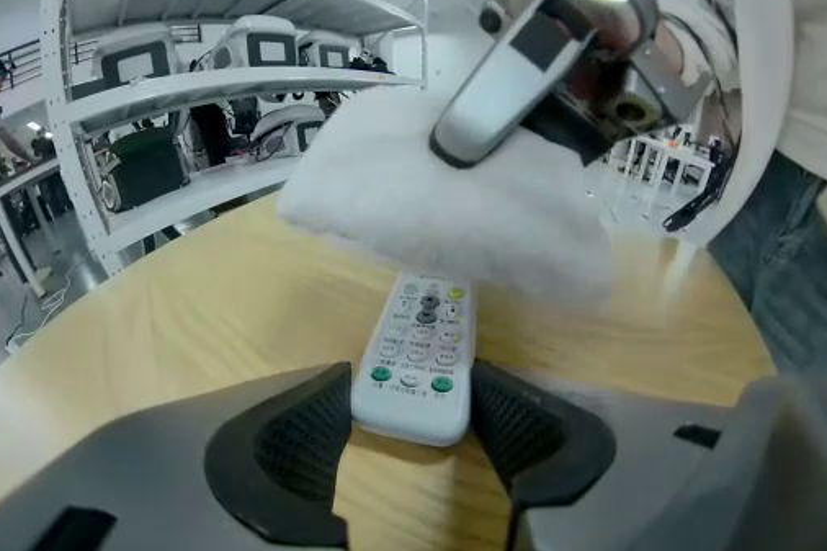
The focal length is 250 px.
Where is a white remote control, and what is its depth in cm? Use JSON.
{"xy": [415, 353], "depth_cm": 9.8}
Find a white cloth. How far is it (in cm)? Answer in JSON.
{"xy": [437, 198], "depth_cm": 9.5}
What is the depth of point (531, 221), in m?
0.09
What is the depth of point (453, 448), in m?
0.09
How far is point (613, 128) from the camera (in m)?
0.13
